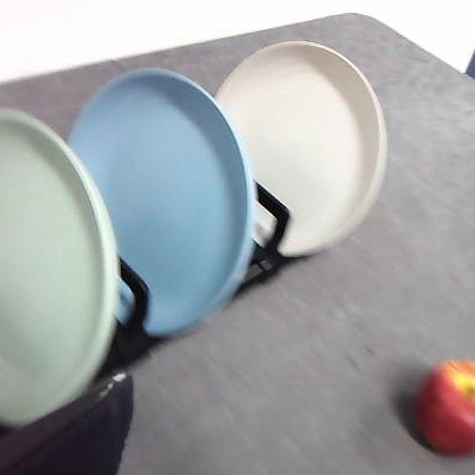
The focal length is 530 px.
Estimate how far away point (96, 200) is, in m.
0.334
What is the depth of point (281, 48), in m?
0.533
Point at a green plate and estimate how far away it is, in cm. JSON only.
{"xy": [18, 265], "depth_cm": 38.6}
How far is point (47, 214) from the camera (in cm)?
37.0
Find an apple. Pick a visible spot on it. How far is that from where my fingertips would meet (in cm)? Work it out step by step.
Where the fingertips would meet: at (315, 391), depth ≈ 13.3 cm
Apple: at (456, 405), depth ≈ 41.7 cm
Forward = object depth − fingertip depth = 41.7 − 13.3 = 28.4 cm
Right of the fingertips ≈ 11.0 cm
Down from the fingertips ≈ 6.8 cm
Distance = √(forward² + right² + down²) = √(28.4² + 11.0² + 6.8²) = 31.2 cm
